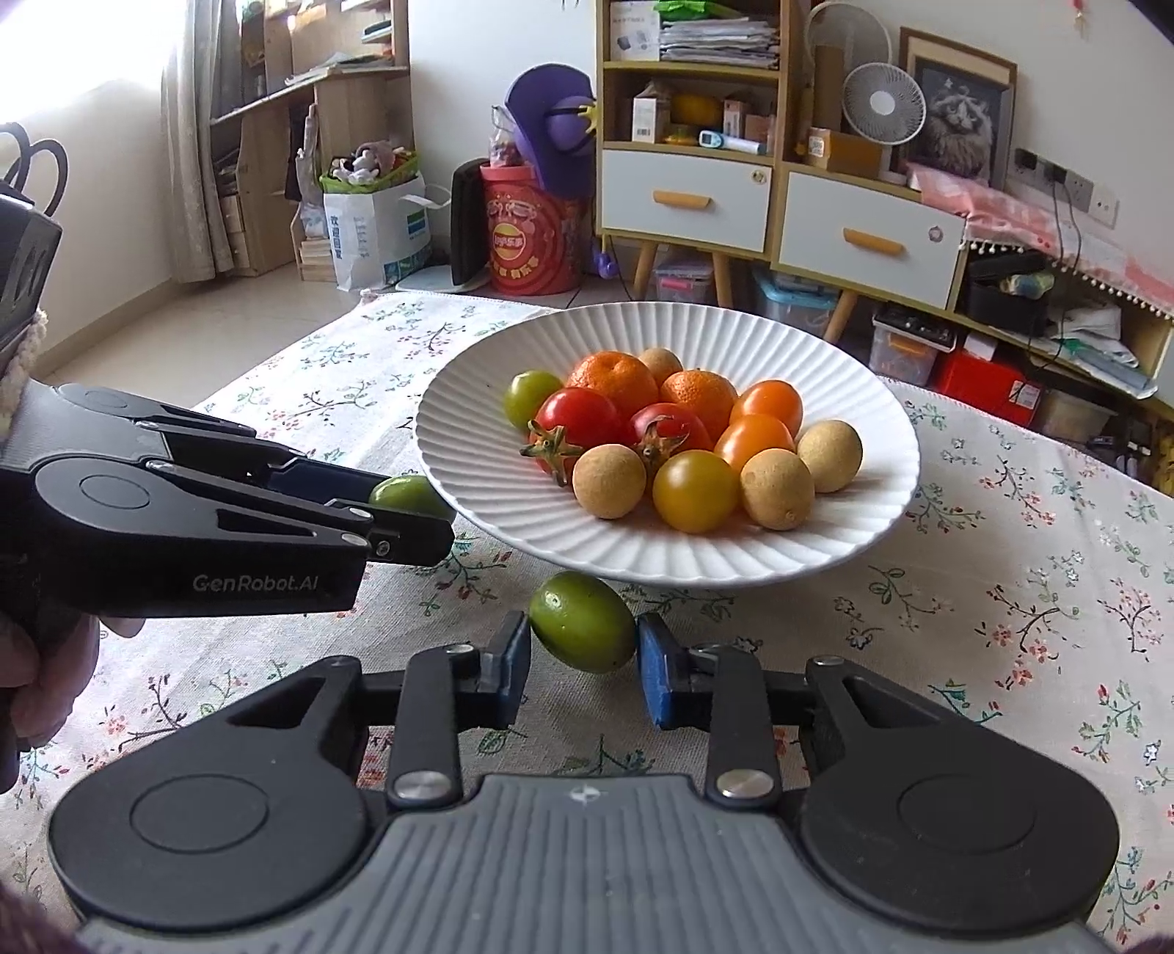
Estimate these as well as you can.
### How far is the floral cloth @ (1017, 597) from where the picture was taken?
7.2 in

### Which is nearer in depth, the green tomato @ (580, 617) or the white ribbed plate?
The green tomato

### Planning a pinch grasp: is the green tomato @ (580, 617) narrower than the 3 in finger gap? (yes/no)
Yes

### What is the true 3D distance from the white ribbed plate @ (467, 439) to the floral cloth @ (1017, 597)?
9.8 in

